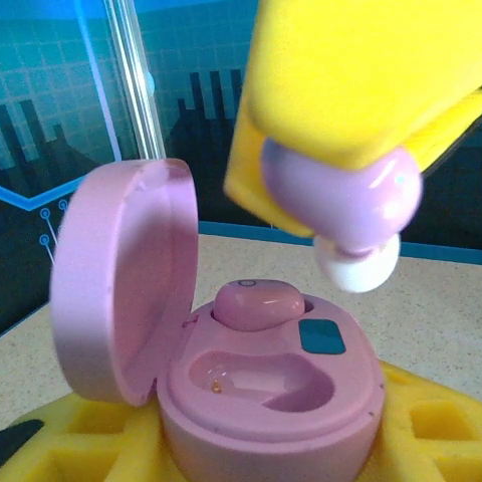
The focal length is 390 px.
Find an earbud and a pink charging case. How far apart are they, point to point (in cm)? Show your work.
Earbud: at (249, 305), depth ≈ 8.1 cm
Pink charging case: at (264, 377), depth ≈ 6.8 cm
Difference in the image plane ≈ 1.1 cm
Depth difference = 8.1 - 6.8 = 1.3 cm
Straight-line distance = √(difference in the image plane² + depth difference²) = √(1.1² + 1.3²) = 1.7 cm
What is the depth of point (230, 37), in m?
0.659
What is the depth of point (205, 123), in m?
0.755
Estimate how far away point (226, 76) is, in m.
0.694
